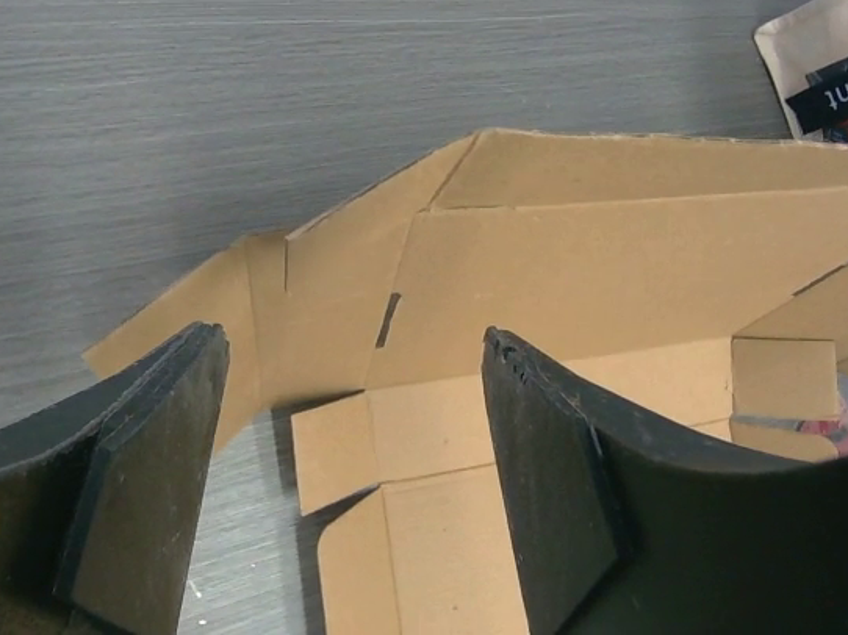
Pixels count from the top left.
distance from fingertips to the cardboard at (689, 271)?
roughly 234 mm
